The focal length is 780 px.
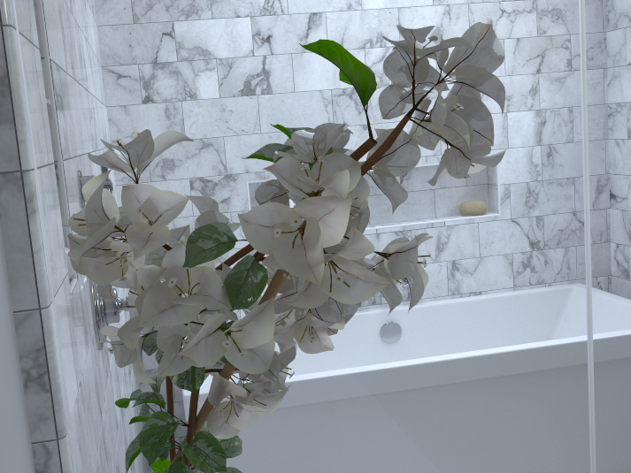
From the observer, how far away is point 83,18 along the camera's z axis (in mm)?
5059

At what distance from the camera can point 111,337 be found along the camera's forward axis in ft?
1.86

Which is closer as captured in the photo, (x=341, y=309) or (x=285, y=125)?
(x=341, y=309)

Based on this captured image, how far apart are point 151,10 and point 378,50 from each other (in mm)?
1697

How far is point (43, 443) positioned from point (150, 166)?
4743mm

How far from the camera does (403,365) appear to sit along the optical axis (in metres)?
4.13

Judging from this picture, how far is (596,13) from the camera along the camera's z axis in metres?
5.36

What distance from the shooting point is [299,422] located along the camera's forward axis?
13.7 feet

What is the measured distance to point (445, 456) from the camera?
3901 millimetres

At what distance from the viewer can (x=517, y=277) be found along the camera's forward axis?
489 cm

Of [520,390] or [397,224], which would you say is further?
[397,224]

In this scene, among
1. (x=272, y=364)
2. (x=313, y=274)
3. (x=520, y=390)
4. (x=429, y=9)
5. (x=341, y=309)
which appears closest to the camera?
(x=313, y=274)

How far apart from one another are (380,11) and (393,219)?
4.94 feet

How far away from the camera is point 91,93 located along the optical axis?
4.94 meters

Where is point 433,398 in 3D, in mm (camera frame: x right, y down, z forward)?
(602, 830, 4036)

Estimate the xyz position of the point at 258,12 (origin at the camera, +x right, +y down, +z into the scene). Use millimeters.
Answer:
(-410, -1616, 5678)

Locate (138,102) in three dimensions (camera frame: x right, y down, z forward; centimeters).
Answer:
(-128, -97, 564)

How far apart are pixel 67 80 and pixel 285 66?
66.4 inches

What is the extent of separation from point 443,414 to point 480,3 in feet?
9.69

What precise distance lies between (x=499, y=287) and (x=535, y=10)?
6.45ft

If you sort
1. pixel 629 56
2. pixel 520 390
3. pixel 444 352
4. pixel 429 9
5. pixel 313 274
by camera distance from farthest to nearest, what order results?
pixel 429 9 > pixel 629 56 > pixel 444 352 > pixel 520 390 > pixel 313 274

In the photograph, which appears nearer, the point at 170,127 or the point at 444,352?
the point at 444,352

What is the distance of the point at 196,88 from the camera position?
563 cm
